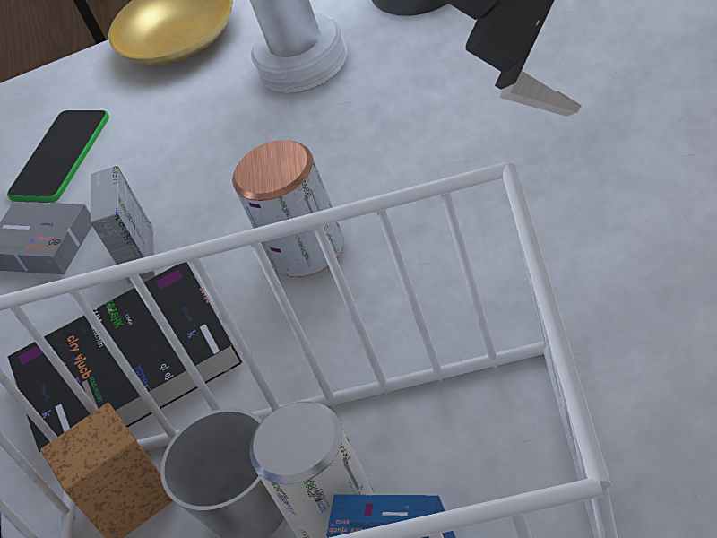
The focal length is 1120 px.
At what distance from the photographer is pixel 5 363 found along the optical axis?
1059 millimetres

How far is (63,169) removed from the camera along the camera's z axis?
1.225 meters

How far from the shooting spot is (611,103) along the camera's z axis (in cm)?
107.8

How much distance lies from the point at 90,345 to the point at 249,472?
8.46 inches

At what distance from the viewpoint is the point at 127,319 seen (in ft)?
3.331

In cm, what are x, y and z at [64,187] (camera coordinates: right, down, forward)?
(-31.8, -8.8, 120.9)

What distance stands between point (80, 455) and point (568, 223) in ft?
1.506

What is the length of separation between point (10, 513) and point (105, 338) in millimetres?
143

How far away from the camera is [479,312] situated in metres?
0.855

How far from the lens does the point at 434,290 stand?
38.55 inches

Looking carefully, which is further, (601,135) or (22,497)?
(601,135)

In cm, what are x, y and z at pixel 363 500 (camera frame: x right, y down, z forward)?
(0.3, 15.5, 74.6)

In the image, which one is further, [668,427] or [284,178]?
[284,178]

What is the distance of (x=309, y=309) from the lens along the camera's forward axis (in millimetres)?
1002

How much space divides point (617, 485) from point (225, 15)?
2.435 ft

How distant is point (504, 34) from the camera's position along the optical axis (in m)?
0.741

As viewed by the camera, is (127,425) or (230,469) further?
(127,425)
